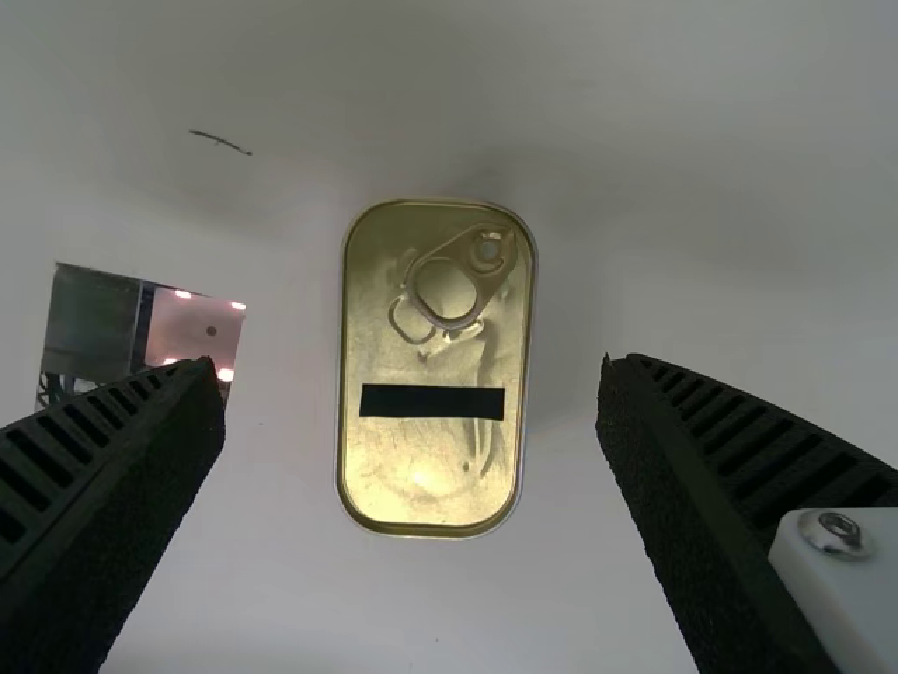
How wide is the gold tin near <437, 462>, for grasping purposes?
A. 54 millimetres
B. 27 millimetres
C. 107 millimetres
A
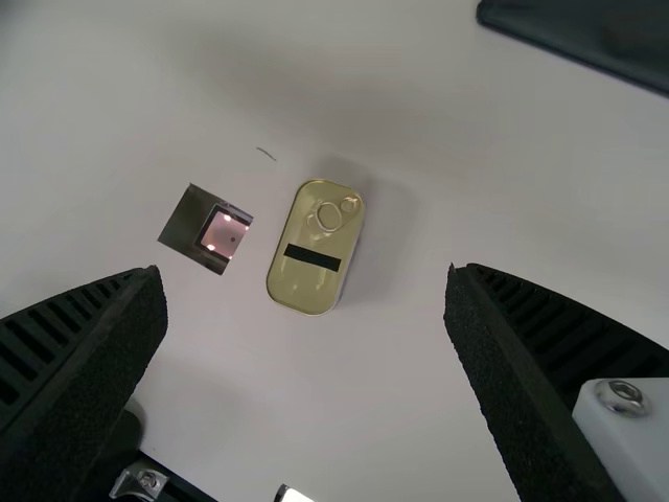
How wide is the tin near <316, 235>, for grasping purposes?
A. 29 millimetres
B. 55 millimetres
B
